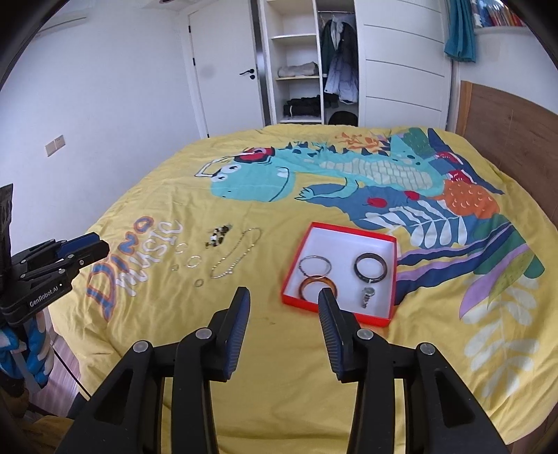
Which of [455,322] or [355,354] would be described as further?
[455,322]

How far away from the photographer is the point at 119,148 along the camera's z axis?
130.0cm

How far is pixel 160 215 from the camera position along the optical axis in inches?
25.79

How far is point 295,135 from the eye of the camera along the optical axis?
107.5 centimetres

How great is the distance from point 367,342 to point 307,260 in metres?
0.399

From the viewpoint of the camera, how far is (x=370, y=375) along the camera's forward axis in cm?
5.5

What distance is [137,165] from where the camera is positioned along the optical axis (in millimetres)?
1548

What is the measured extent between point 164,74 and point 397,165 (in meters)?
2.336

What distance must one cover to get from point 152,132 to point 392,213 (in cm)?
215.2

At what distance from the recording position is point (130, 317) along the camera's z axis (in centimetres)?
37.3

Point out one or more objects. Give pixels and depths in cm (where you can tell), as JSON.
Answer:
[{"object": "silver bangle", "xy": [314, 265]}, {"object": "silver chain", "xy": [235, 253]}, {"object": "dark bangle", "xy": [370, 268]}, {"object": "door", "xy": [223, 70], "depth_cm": 166.3}, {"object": "open wardrobe", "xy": [307, 63]}, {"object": "bedspread", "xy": [314, 349], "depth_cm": 32.4}]

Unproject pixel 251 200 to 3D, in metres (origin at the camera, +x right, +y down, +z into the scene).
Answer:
(-0.100, -0.116, 0.660)

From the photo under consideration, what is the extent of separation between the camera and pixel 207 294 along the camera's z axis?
427 mm

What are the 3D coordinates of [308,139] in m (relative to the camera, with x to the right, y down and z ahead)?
(0.123, -0.504, 1.016)

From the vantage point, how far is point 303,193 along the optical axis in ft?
2.170

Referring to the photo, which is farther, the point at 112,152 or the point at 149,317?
the point at 112,152

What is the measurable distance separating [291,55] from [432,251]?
6.829 feet

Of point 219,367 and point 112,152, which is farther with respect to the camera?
point 112,152
